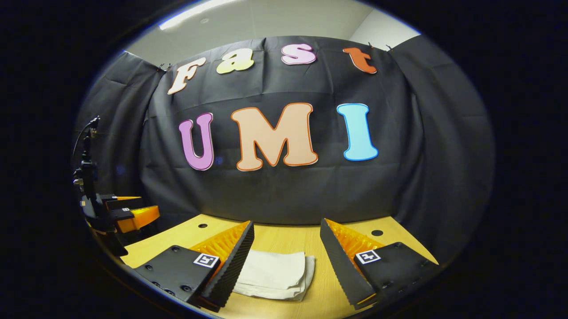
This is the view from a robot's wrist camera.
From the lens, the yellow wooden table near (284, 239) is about 21.1 inches away.
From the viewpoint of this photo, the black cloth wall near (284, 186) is 23.2 inches away.
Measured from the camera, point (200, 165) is 24.1 inches away.
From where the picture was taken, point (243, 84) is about 20.0 inches away.
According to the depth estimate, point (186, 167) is 25.1 inches from the camera.
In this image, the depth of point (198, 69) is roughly 19.7 inches.
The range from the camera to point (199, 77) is 20.1 inches.
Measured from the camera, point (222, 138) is 22.5 inches away.
